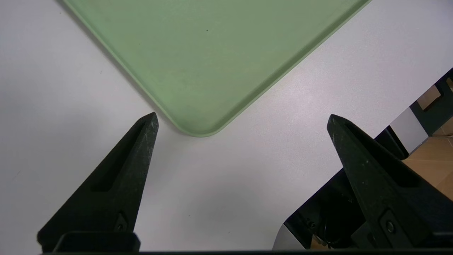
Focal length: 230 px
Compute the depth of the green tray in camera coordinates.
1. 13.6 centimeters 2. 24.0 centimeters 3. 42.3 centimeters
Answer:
2
